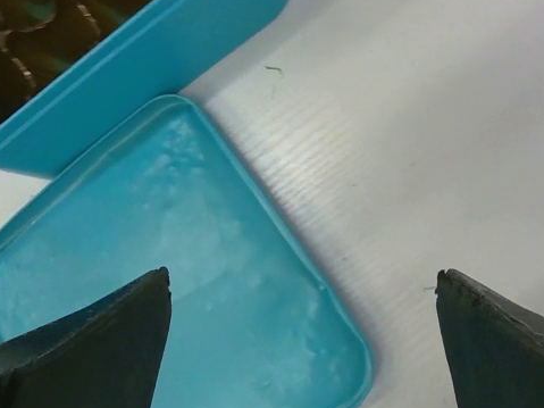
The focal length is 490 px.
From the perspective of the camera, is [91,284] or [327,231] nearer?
[327,231]

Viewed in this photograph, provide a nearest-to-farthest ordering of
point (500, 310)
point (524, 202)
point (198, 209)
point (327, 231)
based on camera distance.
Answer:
1. point (500, 310)
2. point (524, 202)
3. point (327, 231)
4. point (198, 209)

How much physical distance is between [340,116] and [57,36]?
0.146m

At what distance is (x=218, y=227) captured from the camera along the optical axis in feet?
0.827

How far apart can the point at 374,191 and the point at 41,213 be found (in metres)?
0.188

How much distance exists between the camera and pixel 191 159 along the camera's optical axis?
0.858 ft

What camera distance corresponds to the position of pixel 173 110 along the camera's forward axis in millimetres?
268

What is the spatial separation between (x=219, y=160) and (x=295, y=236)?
5.8 centimetres

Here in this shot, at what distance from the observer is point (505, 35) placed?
220 millimetres

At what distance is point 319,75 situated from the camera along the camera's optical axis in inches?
9.70

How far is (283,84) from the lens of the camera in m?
0.252

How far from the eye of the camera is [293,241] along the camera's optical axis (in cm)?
23.5

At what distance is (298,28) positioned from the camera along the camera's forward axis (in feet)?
0.831

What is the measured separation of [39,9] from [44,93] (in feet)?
0.248

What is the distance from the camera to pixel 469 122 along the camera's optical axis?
0.722 ft

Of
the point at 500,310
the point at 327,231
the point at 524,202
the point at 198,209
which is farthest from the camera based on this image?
the point at 198,209

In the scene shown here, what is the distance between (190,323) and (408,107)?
0.151m

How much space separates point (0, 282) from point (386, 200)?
0.225 metres

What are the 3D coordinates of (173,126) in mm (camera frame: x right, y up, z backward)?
(-52, 41, -267)

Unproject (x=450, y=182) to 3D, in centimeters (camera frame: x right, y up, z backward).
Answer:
(8.2, 1.0, -22.0)

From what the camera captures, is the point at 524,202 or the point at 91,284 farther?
the point at 91,284

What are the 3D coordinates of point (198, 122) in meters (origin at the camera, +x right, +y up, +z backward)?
(-0.038, 0.043, -0.263)

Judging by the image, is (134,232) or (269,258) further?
(134,232)
